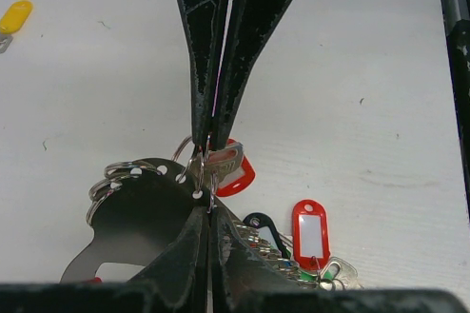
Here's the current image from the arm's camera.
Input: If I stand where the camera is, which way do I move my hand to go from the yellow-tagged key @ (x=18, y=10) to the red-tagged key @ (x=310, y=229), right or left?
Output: right
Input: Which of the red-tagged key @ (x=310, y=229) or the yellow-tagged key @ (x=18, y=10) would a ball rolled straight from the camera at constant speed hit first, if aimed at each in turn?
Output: the red-tagged key
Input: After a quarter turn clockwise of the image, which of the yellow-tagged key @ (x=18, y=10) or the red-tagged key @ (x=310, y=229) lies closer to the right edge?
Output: the yellow-tagged key
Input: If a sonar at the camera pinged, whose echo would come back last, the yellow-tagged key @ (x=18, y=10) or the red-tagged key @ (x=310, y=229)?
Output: the yellow-tagged key
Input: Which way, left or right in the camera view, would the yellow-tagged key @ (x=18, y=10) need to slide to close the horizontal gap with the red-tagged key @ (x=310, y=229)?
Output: right
